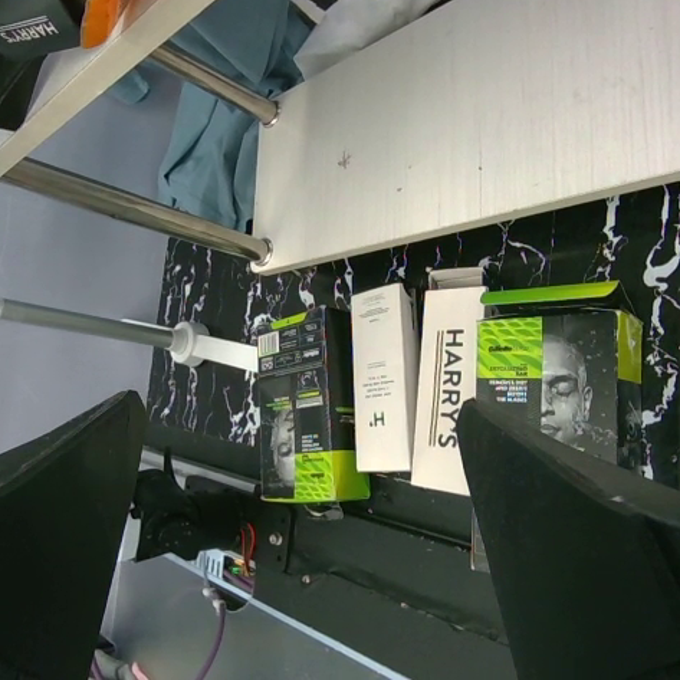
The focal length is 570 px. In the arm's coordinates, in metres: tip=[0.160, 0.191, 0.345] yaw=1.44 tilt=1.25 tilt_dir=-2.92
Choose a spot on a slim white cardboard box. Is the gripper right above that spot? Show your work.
Slim white cardboard box: at (455, 309)
Spot straight below the gripper: (659, 446)
Error right in the image ≈ -0.123 m
Error up in the image ≈ 0.114 m
Image right, in the arm's axes = (cos(yaw), sin(yaw)) = (cos(1.44), sin(1.44)) = (0.130, 0.991)
Image up, in the arm's axes = (-sin(yaw), cos(yaw)) = (-0.991, 0.130)
Move = error right * image right + error up * image up = -0.123 * (0.130, 0.991) + 0.114 * (-0.991, 0.130) = (-0.129, -0.107) m
New position = tip + move = (0.160, 0.191) + (-0.129, -0.107) = (0.031, 0.084) m
Distance to move = sqrt((-0.129)^2 + (-0.107)^2) = 0.168 m
Lined up (within 0.02 m)? 0.168 >= 0.02, so no
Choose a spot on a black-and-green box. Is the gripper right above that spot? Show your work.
Black-and-green box: at (304, 350)
Spot straight below the gripper: (659, 446)
Error right in the image ≈ -0.276 m
Error up in the image ≈ 0.102 m
Image right, in the arm's axes = (cos(yaw), sin(yaw)) = (cos(1.44), sin(1.44)) = (0.130, 0.991)
Image up, in the arm's axes = (-sin(yaw), cos(yaw)) = (-0.991, 0.130)
Move = error right * image right + error up * image up = -0.276 * (0.130, 0.991) + 0.102 * (-0.991, 0.130) = (-0.137, -0.260) m
New position = tip + move = (0.160, 0.191) + (-0.137, -0.260) = (0.023, -0.069) m
Distance to move = sqrt((-0.137)^2 + (-0.260)^2) = 0.294 m
Lined up (within 0.02 m)? 0.294 >= 0.02, so no
